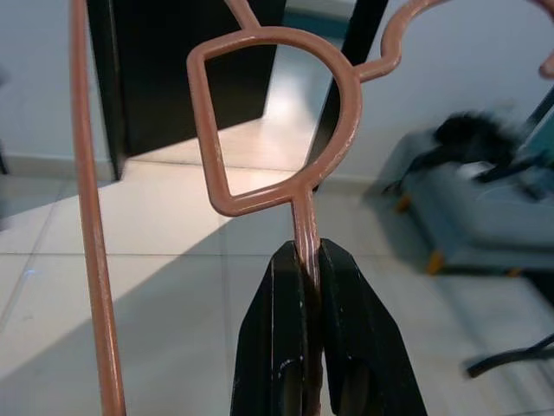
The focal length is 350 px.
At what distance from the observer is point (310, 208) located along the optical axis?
100 mm

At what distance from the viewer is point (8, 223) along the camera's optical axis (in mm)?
965

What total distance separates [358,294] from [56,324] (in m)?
0.985

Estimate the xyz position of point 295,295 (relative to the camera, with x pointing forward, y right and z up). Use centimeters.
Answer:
(7.4, 0.4, -2.0)

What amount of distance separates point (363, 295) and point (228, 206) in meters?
0.050

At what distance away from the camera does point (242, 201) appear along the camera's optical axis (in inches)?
4.21

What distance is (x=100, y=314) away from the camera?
9.2 cm

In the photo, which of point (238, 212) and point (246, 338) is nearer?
point (246, 338)

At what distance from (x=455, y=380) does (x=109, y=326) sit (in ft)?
3.618

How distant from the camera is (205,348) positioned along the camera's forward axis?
859 millimetres

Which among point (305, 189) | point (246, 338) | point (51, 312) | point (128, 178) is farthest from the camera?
point (128, 178)

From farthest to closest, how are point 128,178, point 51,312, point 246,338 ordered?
point 128,178 > point 51,312 > point 246,338

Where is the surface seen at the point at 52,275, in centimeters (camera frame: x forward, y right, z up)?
(90.7, -58.8, -19.7)

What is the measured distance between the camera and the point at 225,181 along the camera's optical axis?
0.365ft

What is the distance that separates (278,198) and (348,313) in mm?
45

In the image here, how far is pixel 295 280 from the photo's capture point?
7.8 cm

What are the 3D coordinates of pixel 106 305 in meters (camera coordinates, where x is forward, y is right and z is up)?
(0.093, -0.046, -0.028)

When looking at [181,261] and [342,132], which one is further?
[181,261]

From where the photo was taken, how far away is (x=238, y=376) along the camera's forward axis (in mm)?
66

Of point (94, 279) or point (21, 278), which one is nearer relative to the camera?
point (94, 279)

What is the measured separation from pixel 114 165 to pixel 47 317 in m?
0.503

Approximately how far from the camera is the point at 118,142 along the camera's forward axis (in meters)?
1.120
